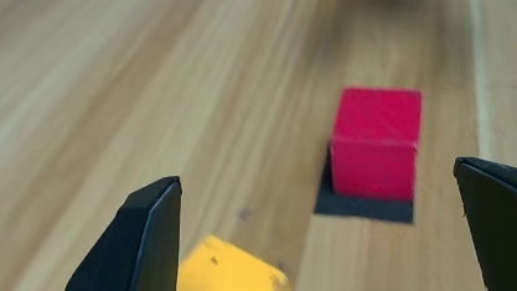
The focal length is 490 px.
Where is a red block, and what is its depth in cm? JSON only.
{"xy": [376, 130], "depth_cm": 23.0}
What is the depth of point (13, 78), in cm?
38.5
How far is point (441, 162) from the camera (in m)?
0.262
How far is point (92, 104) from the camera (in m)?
0.345
